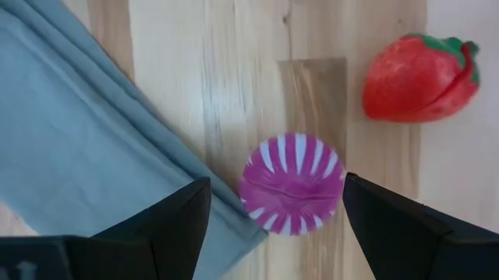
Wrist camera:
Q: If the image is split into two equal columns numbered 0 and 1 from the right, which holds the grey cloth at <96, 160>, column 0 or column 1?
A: Column 1
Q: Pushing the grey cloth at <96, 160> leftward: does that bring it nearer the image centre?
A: No
